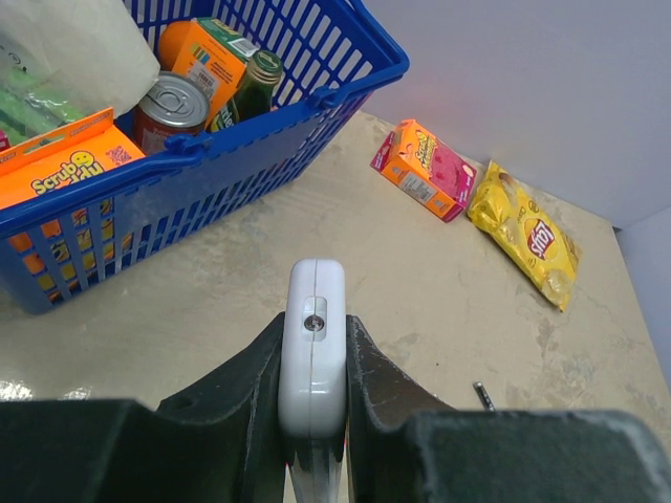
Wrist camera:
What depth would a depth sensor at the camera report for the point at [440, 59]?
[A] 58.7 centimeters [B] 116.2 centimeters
A
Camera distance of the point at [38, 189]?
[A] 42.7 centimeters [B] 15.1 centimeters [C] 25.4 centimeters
C
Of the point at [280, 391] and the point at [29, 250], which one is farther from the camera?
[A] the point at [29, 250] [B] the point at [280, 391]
A
